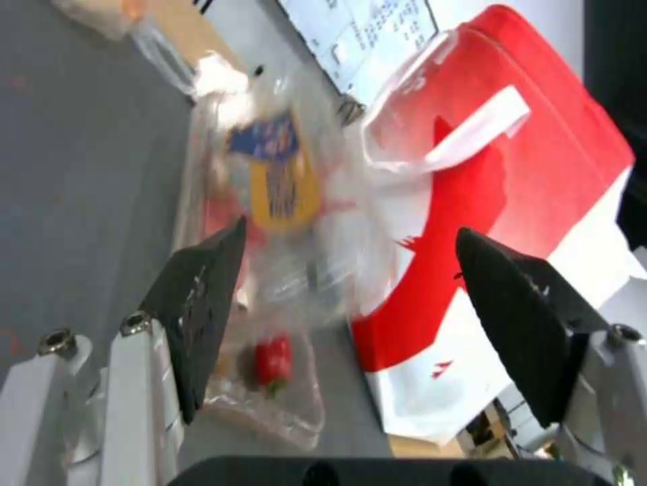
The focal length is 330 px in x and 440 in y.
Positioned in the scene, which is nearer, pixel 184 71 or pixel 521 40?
pixel 521 40

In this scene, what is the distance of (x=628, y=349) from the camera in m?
0.071

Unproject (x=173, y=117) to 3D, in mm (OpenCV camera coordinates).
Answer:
(-130, -83, 284)

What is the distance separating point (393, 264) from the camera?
1.109 feet

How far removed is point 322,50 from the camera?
9.275 feet

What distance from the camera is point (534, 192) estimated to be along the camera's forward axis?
0.929 feet

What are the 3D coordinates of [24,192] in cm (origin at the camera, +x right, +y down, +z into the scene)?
(-13.0, -1.7, 14.0)

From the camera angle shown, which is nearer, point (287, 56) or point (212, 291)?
point (212, 291)

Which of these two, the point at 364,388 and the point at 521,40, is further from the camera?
the point at 364,388

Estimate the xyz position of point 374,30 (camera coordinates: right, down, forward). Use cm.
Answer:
(45.7, -142.2, 289.8)

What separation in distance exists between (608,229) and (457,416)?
204mm

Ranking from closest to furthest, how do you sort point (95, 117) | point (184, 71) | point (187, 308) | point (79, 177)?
point (187, 308), point (79, 177), point (95, 117), point (184, 71)

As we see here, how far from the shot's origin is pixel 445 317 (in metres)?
0.308

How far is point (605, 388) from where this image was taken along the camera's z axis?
7.3cm

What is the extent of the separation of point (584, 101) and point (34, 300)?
0.364 m

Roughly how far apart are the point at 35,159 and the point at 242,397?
0.440 feet

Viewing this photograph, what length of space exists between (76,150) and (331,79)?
3.043m

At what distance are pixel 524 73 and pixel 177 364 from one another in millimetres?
310

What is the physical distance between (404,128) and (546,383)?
290mm

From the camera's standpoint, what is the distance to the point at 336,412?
260mm

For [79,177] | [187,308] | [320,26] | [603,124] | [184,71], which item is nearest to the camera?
[187,308]

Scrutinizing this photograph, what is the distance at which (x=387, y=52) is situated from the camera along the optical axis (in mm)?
3055

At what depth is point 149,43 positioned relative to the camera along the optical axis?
298 millimetres
